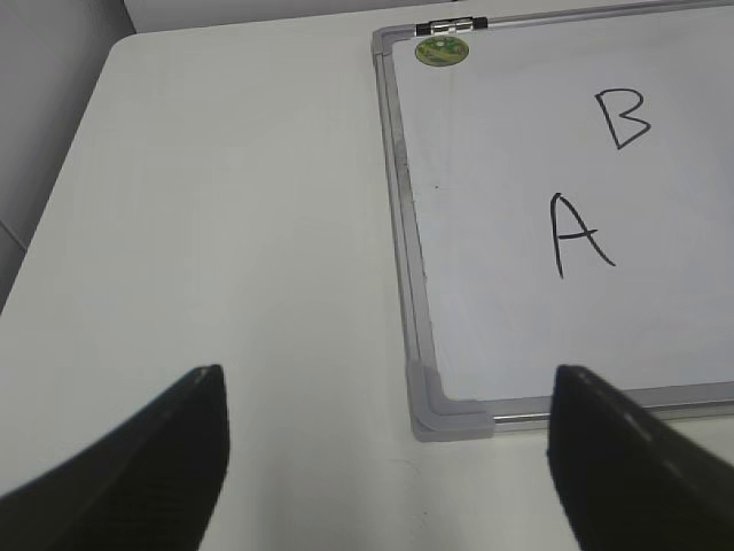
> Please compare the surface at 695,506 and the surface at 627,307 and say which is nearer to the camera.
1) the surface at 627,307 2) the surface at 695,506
2
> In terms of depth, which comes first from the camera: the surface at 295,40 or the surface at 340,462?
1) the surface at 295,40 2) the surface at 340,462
2
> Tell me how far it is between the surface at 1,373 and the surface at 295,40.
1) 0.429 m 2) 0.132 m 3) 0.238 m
1
